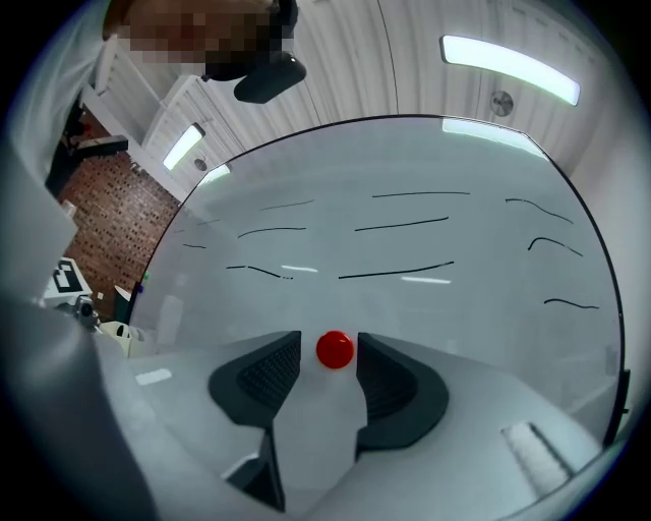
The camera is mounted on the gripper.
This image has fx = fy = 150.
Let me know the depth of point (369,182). 7.6 inches
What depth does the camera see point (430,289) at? 4.5 inches
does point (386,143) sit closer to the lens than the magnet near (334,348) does No
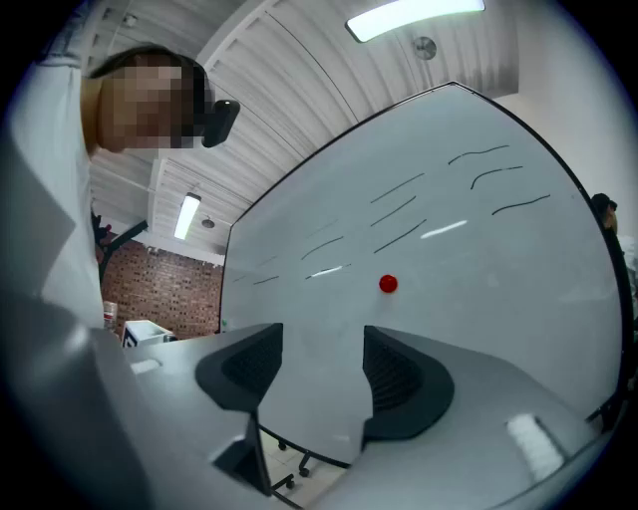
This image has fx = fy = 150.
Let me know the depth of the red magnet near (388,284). 9.0 inches
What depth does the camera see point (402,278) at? 8.9 inches
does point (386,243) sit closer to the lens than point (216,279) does Yes
